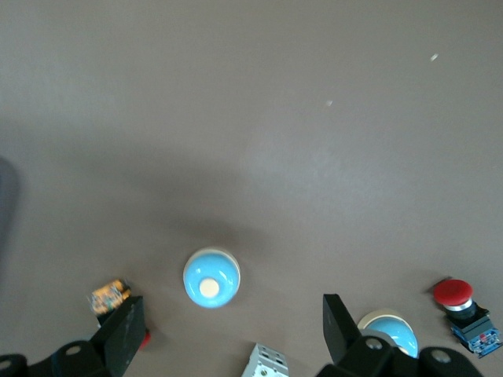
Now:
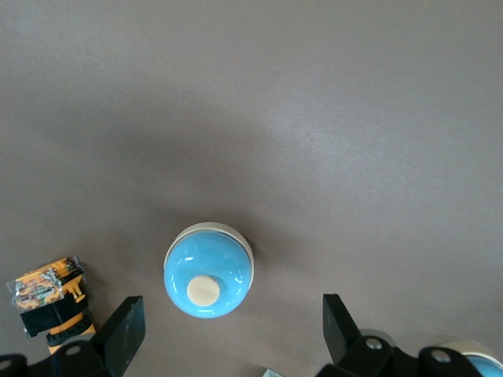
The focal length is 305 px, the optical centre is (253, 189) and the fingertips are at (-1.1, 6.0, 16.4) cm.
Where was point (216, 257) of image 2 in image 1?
[215, 268]
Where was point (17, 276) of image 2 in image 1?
[92, 291]
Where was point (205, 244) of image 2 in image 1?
[207, 261]
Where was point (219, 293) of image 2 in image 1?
[219, 288]
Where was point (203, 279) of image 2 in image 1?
[208, 280]
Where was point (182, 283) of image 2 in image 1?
[196, 285]
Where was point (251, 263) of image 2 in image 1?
[237, 269]
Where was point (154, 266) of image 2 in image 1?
[177, 279]
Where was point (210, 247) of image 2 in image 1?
[210, 262]
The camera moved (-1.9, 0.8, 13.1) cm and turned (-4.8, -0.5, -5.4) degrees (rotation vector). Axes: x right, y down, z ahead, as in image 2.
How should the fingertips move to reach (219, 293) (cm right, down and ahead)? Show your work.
Same point in image 1: (219, 288)
Lens distortion: small
Without the rotation = (219, 288) rotated by (4.8, 0.5, 5.4) degrees = (215, 257)
Disparity in y = 257 − 293 = -36 px
Pixels from centre = 257 − 189 = 68 px
Depth = (focal length × move down − pixels from centre × move ahead) ÷ disparity = (305 × 0.8 − 68 × 13.1) ÷ (-36) = (244 − 890.8) ÷ (-36) = -646.8 ÷ (-36) = 18.0 cm
Right of the camera = (x − centre x) × depth ÷ focal length = (219 − 253) × 18.0 ÷ 305 = -2.0 cm
Down from the camera = (y − centre y) × depth ÷ focal length = (293 − 189) × 18.0 ÷ 305 = 6.1 cm
Offset = (right, down, depth) − fingertips = (-2.0, 6.1, 18.0) − (-1.1, 6.0, 16.4) = (-0.9, 0.1, 1.6) cm
If I closed now, would that point be between the fingertips? no
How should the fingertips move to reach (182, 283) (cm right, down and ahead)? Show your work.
Same point in image 1: (196, 285)
Lens distortion: small
Without the rotation = (196, 285) rotated by (4.8, 0.5, 5.4) degrees = (193, 252)
Disparity in y = 252 − 283 = -31 px
Pixels from centre = 252 − 189 = 63 px
Depth = (focal length × move down − pixels from centre × move ahead) ÷ disparity = (305 × 0.8 − 63 × 13.1) ÷ (-31) = (244 − 825.3) ÷ (-31) = -581.3 ÷ (-31) = 18.8 cm
Right of the camera = (x − centre x) × depth ÷ focal length = (182 − 253) × 18.8 ÷ 305 = -4.4 cm
Down from the camera = (y − centre y) × depth ÷ focal length = (283 − 189) × 18.8 ÷ 305 = 5.8 cm
Offset = (right, down, depth) − fingertips = (-4.4, 5.8, 18.8) − (-1.1, 6.0, 16.4) = (-3.3, -0.2, 2.4) cm
If I closed now, would that point be between the fingertips? no
